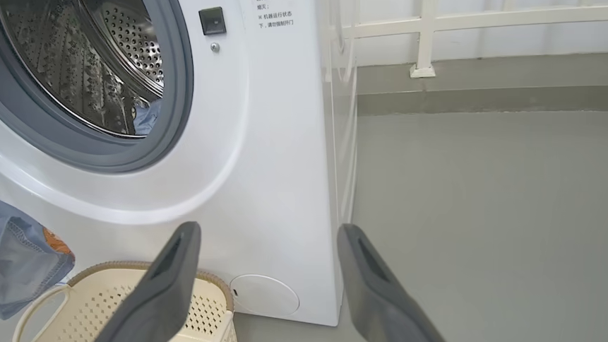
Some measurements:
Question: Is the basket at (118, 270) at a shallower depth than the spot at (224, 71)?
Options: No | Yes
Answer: No

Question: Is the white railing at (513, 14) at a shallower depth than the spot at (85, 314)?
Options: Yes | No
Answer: No

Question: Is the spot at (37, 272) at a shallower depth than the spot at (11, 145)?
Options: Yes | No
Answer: Yes

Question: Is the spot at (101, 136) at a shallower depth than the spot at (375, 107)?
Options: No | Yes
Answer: Yes

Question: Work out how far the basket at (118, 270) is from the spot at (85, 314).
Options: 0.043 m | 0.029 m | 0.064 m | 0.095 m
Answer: 0.095 m

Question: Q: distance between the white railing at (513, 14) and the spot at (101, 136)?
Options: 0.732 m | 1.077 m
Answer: 1.077 m

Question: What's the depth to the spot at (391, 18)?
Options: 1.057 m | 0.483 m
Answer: 1.057 m

